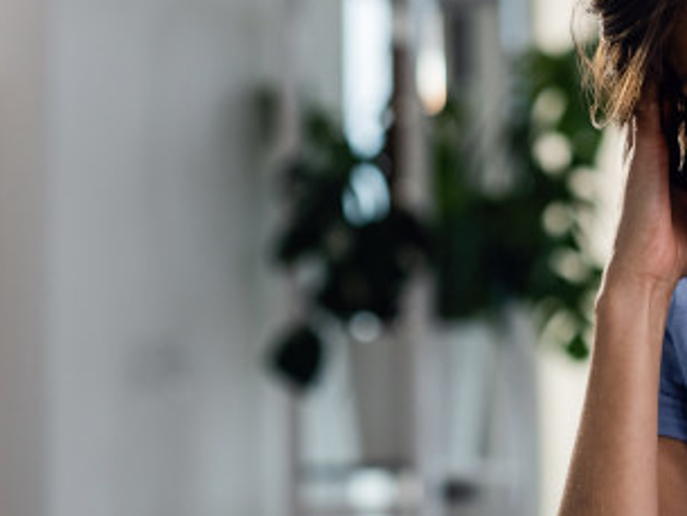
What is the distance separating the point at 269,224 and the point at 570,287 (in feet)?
2.17

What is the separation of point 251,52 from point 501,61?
111 cm

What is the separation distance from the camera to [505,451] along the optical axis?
371 cm

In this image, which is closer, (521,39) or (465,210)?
(465,210)

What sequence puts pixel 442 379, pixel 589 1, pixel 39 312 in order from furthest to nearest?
pixel 442 379
pixel 39 312
pixel 589 1

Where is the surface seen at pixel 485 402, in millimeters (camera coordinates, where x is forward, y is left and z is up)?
(3888, -357, -363)

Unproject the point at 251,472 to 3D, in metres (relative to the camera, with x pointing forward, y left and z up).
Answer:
(3.28, 0.19, -0.45)

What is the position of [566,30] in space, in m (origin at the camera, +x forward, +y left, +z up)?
(4.15, -0.60, 0.61)

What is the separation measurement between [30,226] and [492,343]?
1346 mm

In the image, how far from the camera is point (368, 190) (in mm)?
3146

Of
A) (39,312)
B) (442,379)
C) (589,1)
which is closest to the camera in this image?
(589,1)

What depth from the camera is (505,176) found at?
11.4ft

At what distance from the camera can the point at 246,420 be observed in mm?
3268

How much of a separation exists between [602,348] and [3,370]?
189 cm

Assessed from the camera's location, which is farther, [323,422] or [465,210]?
[323,422]

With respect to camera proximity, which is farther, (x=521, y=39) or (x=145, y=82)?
(x=521, y=39)

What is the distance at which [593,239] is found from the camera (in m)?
3.90

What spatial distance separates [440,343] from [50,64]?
3.27 ft

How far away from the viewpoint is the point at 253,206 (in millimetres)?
3319

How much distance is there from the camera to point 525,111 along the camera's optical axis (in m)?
3.29

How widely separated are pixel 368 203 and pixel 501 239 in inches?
11.3

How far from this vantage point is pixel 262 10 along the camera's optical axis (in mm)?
3397

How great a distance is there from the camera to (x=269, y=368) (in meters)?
3.14
